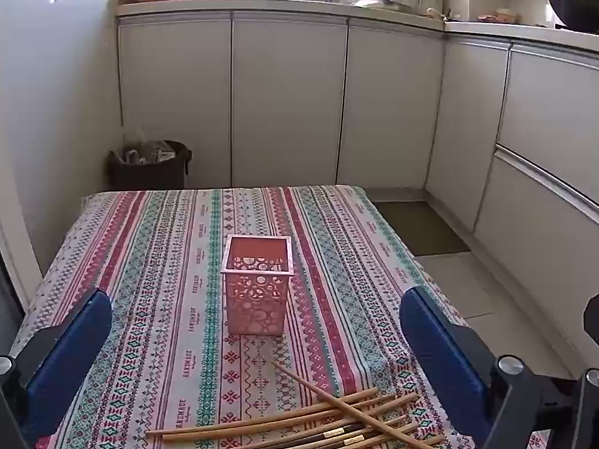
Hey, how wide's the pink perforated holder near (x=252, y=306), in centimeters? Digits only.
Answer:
6.9
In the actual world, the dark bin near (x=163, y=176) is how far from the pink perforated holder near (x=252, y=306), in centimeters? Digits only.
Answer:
72.0
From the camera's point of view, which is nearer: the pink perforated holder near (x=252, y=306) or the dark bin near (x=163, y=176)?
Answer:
pink perforated holder
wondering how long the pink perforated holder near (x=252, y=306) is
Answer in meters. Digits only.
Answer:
0.120
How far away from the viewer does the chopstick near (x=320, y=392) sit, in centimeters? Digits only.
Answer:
31.8
